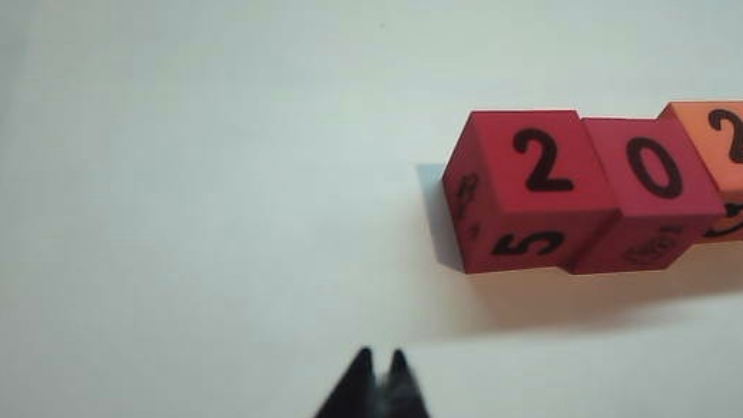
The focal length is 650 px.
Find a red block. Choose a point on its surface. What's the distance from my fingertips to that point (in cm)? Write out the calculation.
Where the fingertips would meet: pixel (379, 375), depth ≈ 9.5 cm
Red block: pixel (527, 191), depth ≈ 24.9 cm
Ahead = object depth − fingertip depth = 24.9 − 9.5 = 15.4 cm
Right of the fingertips ≈ 4.2 cm
Down from the fingertips ≈ -0.9 cm
Distance = √(ahead² + right² + down²) = √(15.4² + 4.2² + (-0.9)²) = 16.0 cm
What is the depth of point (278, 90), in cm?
31.5
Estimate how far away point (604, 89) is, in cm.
37.6
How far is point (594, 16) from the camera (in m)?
0.421
